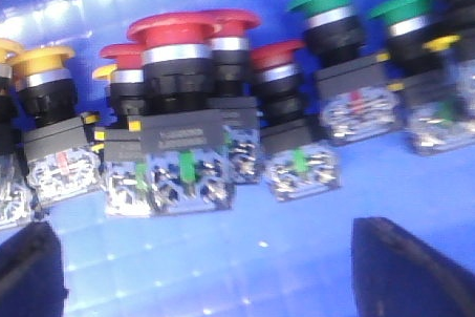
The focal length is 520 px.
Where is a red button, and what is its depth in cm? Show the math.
Pixel: (167, 28)
Endpoints: (128, 33), (216, 25)
Apparent size = sqrt((216 - 128)^2 + (33 - 25)^2) = 88 px
Actual size ≈ 3.4 cm
Distance from the camera = focal length * actual size / apparent size = 520 * 3.4 / 88 = 20.1 cm
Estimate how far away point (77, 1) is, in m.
0.279
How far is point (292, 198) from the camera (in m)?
0.250
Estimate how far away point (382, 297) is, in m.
0.097
